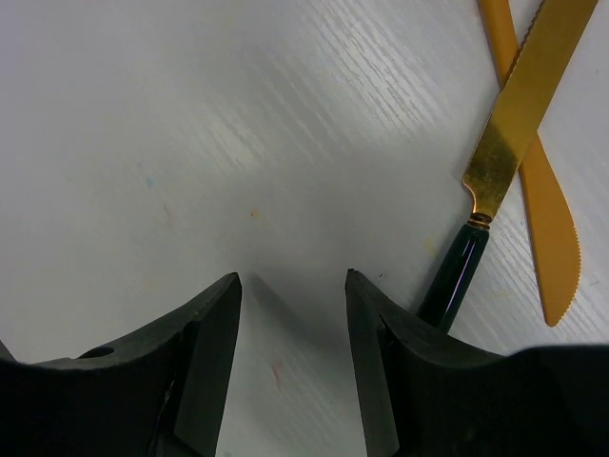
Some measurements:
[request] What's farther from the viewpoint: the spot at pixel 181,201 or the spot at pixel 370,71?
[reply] spot at pixel 181,201
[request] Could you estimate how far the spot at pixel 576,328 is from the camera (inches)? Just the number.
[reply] 5.2
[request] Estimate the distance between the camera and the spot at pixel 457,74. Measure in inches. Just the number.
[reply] 4.9
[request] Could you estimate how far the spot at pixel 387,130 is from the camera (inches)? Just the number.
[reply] 5.2
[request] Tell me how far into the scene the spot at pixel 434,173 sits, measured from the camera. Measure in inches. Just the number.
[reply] 5.2
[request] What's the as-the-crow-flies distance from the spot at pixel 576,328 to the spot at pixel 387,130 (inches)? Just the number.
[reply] 3.8
